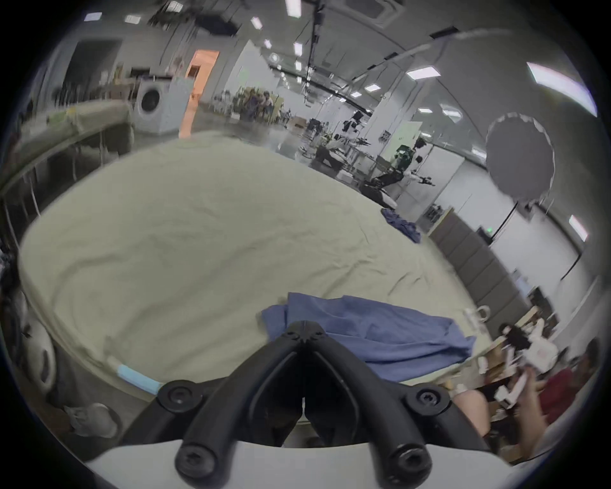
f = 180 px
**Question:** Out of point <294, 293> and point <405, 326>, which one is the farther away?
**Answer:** point <405, 326>

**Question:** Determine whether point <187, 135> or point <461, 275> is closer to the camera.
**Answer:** point <187, 135>

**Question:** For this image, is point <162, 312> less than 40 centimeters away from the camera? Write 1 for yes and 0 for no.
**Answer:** 1

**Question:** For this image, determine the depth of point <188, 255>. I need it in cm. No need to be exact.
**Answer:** 24

